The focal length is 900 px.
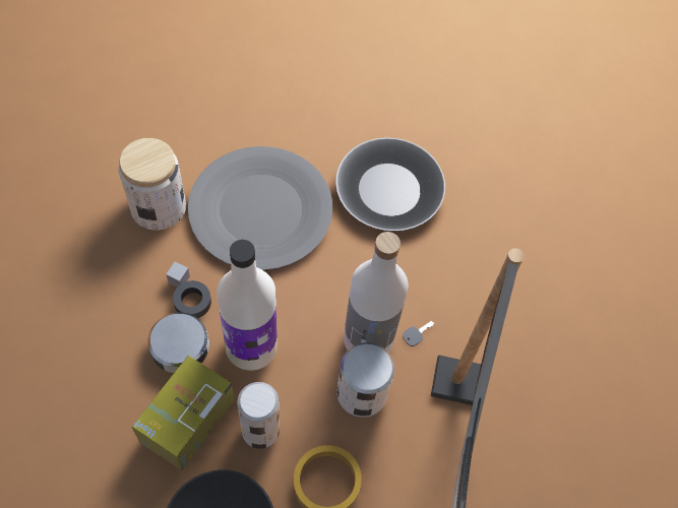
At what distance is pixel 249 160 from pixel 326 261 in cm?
22.1

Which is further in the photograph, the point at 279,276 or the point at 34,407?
the point at 279,276

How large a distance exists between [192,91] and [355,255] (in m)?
0.417

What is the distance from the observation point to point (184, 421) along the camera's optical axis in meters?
1.205

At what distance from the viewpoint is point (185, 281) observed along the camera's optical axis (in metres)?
1.361

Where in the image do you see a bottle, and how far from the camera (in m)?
(376,297), 1.157 m

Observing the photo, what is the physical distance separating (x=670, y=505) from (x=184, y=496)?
67.9 cm

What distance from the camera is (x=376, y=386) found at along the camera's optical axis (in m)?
1.201

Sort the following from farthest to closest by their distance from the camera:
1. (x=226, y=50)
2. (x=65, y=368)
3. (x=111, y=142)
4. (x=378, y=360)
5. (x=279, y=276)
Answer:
(x=226, y=50), (x=111, y=142), (x=279, y=276), (x=65, y=368), (x=378, y=360)

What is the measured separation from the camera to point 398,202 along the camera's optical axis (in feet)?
4.800

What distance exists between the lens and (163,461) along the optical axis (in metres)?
1.251

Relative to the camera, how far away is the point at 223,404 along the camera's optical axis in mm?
1254

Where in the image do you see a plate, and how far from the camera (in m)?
(260, 205), 1.447 m

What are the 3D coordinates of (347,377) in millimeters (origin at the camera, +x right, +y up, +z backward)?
(11, -166, -1205)

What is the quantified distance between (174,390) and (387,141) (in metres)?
0.554

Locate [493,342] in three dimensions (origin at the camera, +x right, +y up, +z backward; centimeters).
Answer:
(17.3, -10.0, -99.7)

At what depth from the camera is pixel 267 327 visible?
3.972ft

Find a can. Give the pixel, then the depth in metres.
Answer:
(259, 415), 1.150 metres

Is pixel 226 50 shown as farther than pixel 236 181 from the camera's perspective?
Yes

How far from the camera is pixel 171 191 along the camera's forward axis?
1.343 meters
